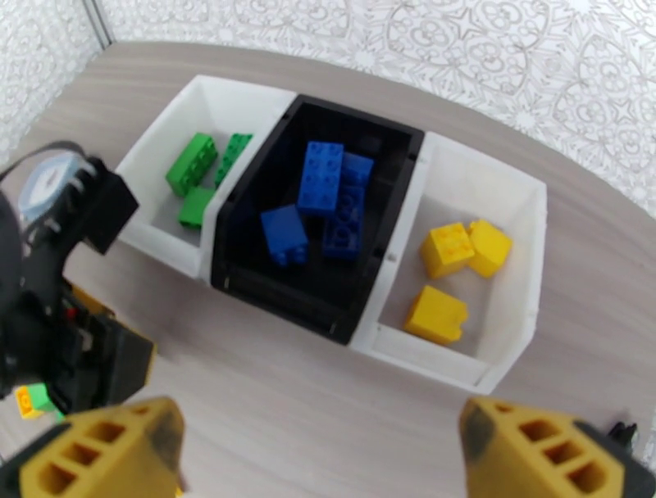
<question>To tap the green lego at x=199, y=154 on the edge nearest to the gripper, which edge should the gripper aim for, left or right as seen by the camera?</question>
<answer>Right.</answer>
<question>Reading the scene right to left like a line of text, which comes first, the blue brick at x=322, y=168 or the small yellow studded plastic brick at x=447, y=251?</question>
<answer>The small yellow studded plastic brick.</answer>
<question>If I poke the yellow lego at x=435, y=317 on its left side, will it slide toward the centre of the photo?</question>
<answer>No.</answer>
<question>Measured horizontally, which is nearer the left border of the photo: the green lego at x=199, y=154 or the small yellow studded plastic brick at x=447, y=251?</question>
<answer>The green lego.</answer>
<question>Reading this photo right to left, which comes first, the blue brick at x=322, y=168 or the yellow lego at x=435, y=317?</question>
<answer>The yellow lego.</answer>
